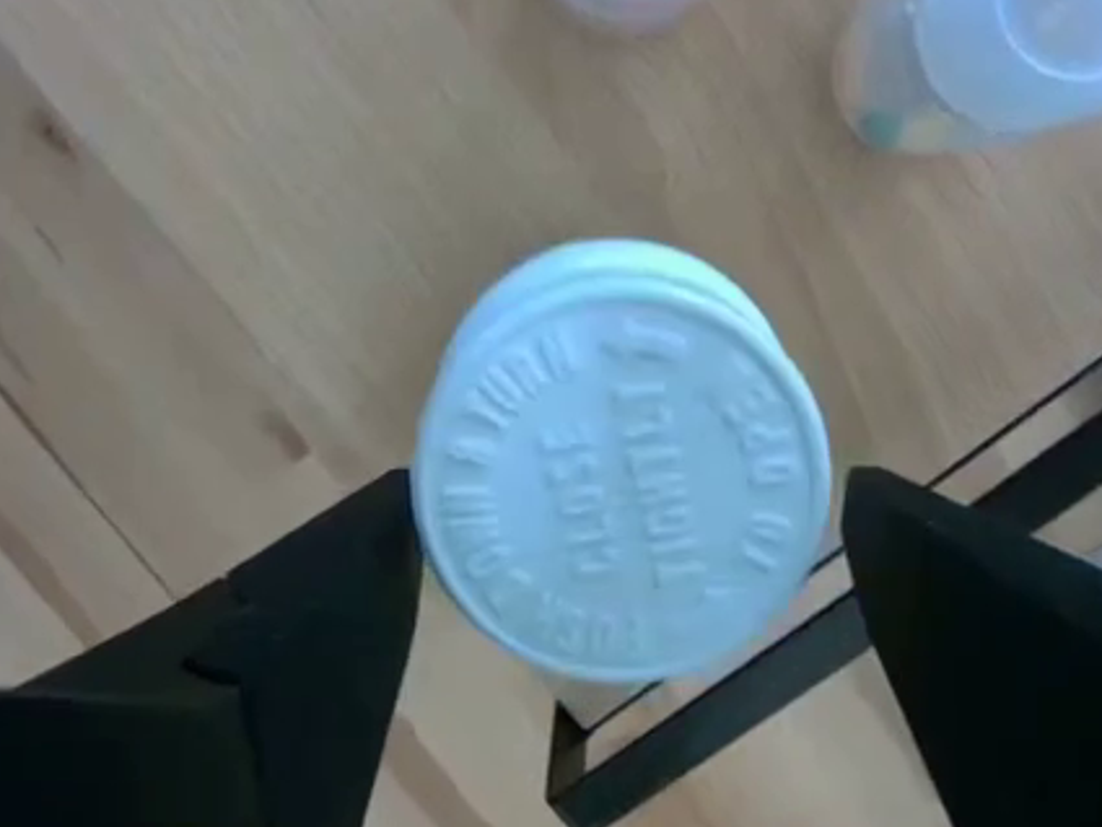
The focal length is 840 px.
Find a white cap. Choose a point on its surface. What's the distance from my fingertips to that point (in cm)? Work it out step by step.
Where the fingertips would meet: at (657, 510), depth ≈ 10.9 cm
White cap: at (623, 452), depth ≈ 9.1 cm
Ahead = object depth - fingertip depth = 9.1 - 10.9 = -1.8 cm
Right of the fingertips ≈ -0.5 cm
Down from the fingertips ≈ -0.9 cm
Total distance = sqrt(ahead^2 + right^2 + down^2) = sqrt((-1.8)^2 + (-0.5)^2 + (-0.9)^2) = 2.1 cm
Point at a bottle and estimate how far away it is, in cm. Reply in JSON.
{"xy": [1038, 16], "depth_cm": 11.1}
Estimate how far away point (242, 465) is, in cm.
33.6
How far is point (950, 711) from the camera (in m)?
0.084
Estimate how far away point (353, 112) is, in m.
0.173
